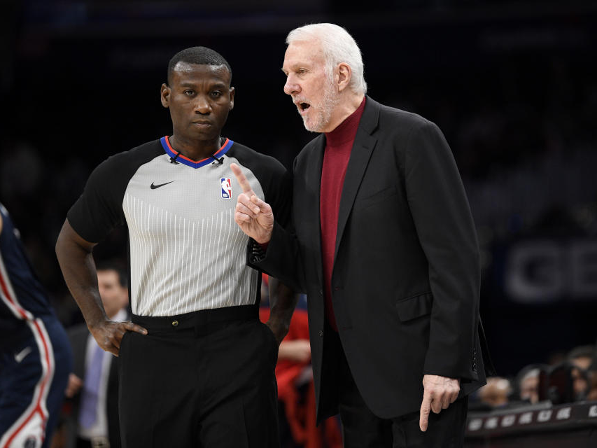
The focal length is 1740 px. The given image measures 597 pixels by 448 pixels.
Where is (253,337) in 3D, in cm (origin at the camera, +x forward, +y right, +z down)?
(579, -15, 38)

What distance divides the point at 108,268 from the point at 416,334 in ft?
21.0

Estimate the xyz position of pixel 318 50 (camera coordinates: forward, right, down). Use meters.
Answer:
(5.65, 0.07, -0.56)

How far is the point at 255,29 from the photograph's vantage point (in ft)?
92.6

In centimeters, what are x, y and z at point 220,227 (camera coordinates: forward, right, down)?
(577, -26, 1)

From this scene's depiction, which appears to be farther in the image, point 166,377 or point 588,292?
point 588,292

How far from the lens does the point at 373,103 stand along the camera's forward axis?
5832 mm

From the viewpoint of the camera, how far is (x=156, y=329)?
578 cm

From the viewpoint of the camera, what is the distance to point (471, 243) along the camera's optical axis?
5306mm

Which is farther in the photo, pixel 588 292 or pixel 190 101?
pixel 588 292

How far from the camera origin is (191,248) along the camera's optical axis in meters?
5.74

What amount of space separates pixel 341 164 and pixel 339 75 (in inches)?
11.5

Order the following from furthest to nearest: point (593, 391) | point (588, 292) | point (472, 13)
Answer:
point (472, 13), point (588, 292), point (593, 391)

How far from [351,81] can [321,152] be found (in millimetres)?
301

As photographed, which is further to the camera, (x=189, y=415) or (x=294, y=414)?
(x=294, y=414)

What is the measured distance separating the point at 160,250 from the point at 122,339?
1.19 feet

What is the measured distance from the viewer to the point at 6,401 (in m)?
7.62

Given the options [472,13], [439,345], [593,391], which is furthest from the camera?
[472,13]

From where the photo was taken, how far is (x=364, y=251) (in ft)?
17.7

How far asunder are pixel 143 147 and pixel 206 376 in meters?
0.91

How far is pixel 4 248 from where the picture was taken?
777 centimetres

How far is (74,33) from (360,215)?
22.7 meters

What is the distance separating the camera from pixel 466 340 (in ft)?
16.9
